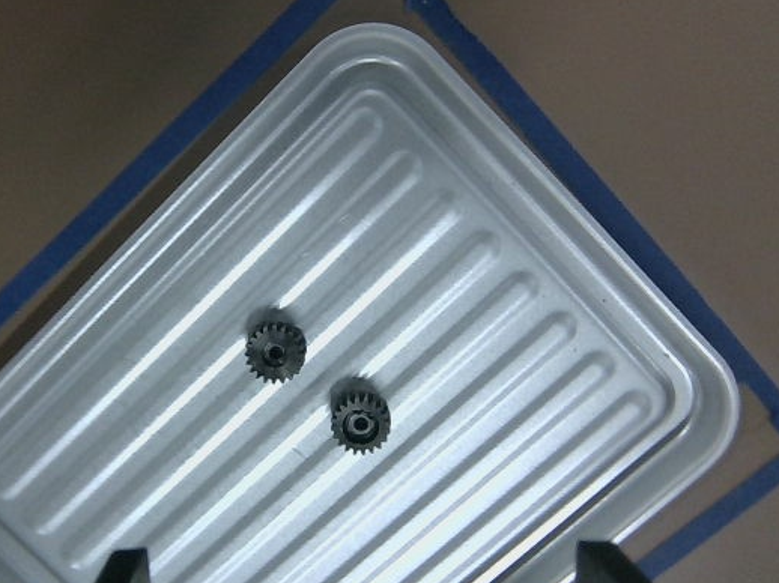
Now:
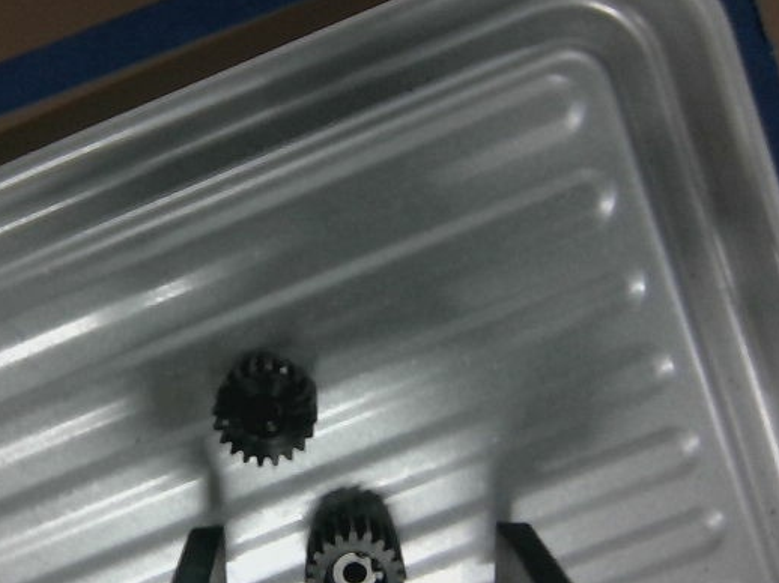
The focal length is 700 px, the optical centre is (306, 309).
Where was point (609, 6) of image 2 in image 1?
[371, 58]
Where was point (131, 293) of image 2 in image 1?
[181, 317]
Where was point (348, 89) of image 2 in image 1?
[250, 162]
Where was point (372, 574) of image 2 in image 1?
[370, 422]
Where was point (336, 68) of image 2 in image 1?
[239, 154]
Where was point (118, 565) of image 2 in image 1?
[233, 470]
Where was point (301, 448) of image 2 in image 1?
[302, 366]
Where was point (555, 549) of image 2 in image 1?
[476, 370]
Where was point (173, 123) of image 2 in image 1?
[167, 219]
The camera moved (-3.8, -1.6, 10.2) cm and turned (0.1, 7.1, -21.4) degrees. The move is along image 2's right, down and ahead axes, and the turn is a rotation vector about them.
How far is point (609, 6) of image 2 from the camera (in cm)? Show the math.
In image 1: (371, 58)
Lens distortion: small
Corrected for the turn = (371, 58) rotated by (-0.1, -7.1, 21.4) degrees = (372, 87)
Parallax in x = 372 − 609 = -237 px
Pixels from centre = 372 − 306 = 66 px
Depth = (focal length × move right − pixels from centre × move ahead) / parallax = (700 × (-3.8) − 66 × 10.2) / (-237) = (-2660 − 673.2) / (-237) = -3333.2 / (-237) = 14.1 cm
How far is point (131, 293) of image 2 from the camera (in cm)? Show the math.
In image 1: (181, 317)
Lens distortion: small
Corrected for the turn = (181, 317) rotated by (-0.1, -7.1, 21.4) degrees = (97, 255)
Parallax in y = 255 − 293 = -38 px
Pixels from centre = 255 − 309 = -54 px
Depth = (focal length × move down − pixels from centre × move ahead) / parallax = (700 × (-1.6) − (-54) × 10.2) / (-38) = (-1120 − (-550.8)) / (-38) = -569.2 / (-38) = 15.0 cm
